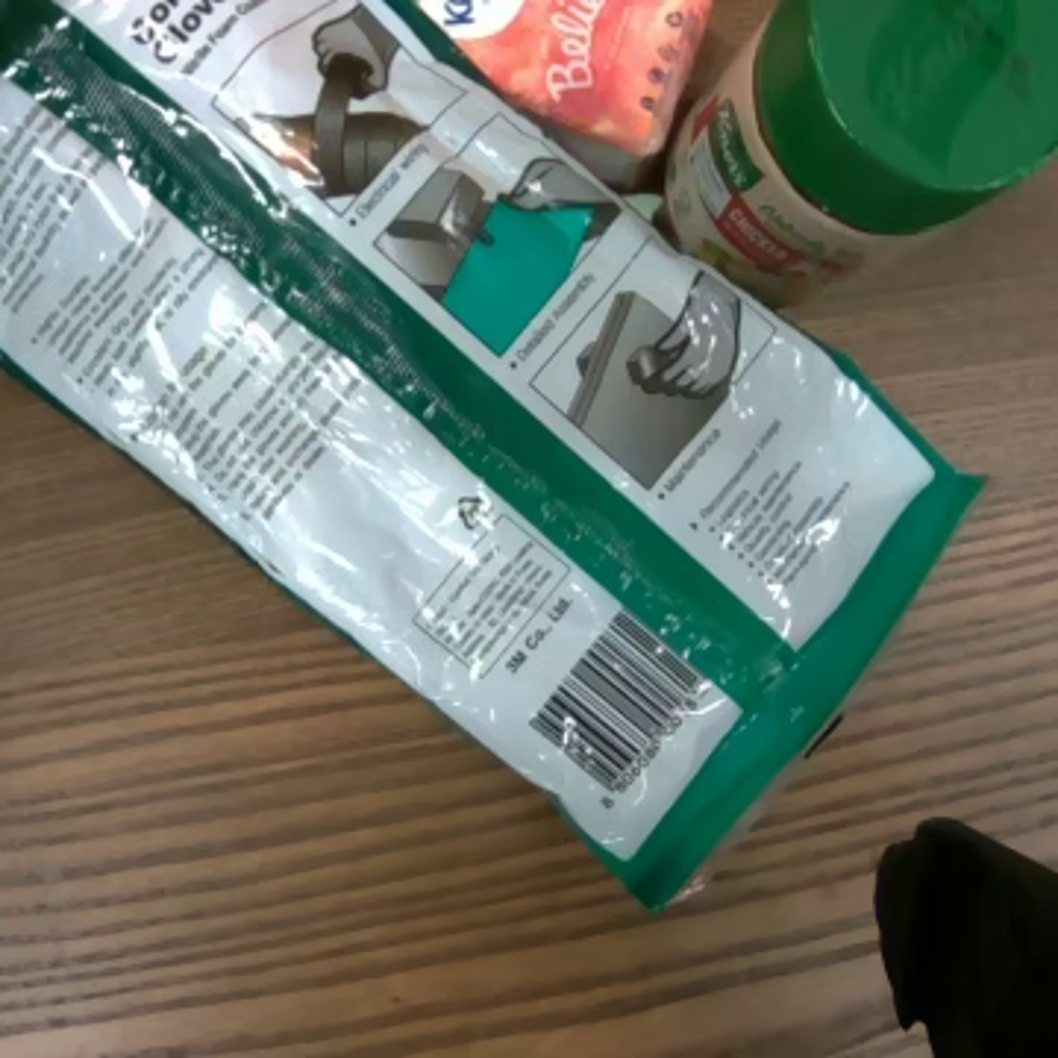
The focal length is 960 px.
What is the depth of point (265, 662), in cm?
25.3
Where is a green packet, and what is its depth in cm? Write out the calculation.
Location: (586, 495)
Endpoints: (219, 524), (543, 136)
Size in the image = √((543 - 219)² + (524 - 136)²) = 505 px
Physical size ≈ 11.9 cm
Distance = focal length · physical size / size in the image = 960 · 11.9 / 505 = 22.6 cm
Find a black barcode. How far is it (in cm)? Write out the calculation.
Location: (618, 703)
Endpoints: (573, 761), (666, 647)
Size in the image = √((666 - 573)² + (761 - 647)²) = 147 px
Physical size ≈ 3.6 cm
Distance = focal length · physical size / size in the image = 960 · 3.6 / 147 = 23.5 cm
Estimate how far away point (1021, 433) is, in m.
0.29
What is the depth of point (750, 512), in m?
0.23
